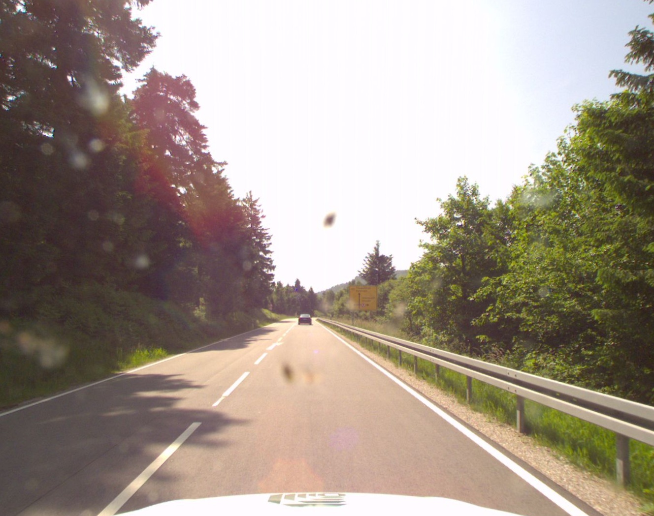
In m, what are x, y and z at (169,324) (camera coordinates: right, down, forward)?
(-9.27, 3.85, 26.96)

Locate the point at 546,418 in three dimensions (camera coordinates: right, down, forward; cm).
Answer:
(272, 199, 596)

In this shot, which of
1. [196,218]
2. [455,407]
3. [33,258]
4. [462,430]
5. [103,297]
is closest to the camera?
[462,430]

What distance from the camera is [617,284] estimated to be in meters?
12.1

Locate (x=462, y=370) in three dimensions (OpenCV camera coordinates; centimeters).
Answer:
(230, 194, 823)

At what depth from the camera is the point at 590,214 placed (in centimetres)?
1791

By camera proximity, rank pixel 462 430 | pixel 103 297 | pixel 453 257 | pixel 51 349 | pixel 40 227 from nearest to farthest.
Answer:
pixel 462 430 < pixel 51 349 < pixel 40 227 < pixel 103 297 < pixel 453 257

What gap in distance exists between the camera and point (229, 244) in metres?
44.3

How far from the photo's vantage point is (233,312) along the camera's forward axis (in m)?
52.3

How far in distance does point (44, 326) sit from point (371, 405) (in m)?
13.5

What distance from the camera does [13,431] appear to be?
6.16 m

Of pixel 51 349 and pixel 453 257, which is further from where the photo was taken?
pixel 453 257

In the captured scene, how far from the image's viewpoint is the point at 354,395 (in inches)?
337

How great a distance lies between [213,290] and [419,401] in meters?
37.2

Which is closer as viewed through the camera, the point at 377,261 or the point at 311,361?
the point at 311,361

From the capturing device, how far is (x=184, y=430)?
19.4 feet

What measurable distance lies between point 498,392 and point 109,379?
29.6 ft

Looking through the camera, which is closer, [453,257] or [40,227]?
[40,227]

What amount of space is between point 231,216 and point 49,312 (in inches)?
1212

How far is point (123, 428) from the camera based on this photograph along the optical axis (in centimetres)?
607

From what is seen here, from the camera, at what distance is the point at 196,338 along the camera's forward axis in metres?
30.5

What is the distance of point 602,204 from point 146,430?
15.8 meters

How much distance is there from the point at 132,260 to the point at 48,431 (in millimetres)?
24529
